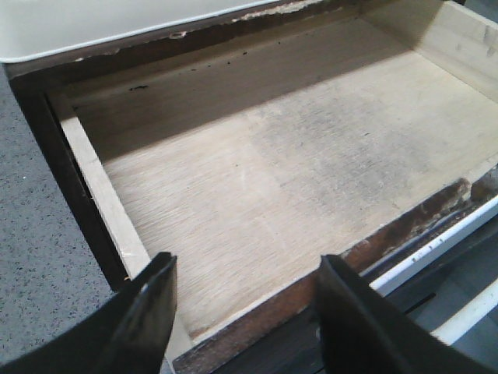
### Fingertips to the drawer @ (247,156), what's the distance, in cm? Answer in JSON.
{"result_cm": 15.9}

